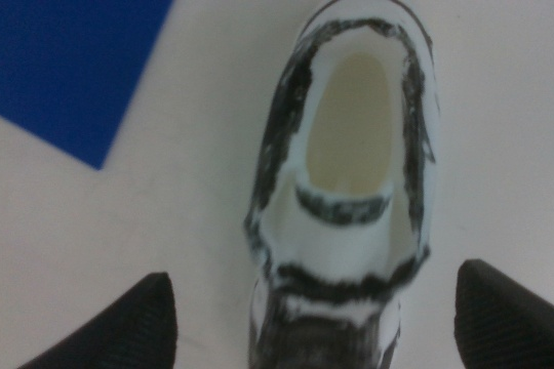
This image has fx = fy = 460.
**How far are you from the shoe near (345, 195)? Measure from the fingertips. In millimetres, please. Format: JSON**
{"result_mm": 27}

